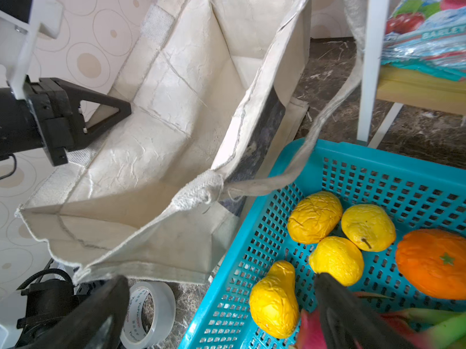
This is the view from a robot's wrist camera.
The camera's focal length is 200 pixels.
Measured along the approach axis, the fingertips are short of the yellow fruit at x=273, y=303 by 0.081m.
The approach depth from the fingertips to the orange round fruit at x=446, y=267 is about 0.068m.
Compared with the fingertips, the orange round fruit at x=446, y=267 sits off to the side by 0.222m right.
The horizontal offset in the image from the tool tip to the yellow fruit at x=273, y=303 is 0.064m right.
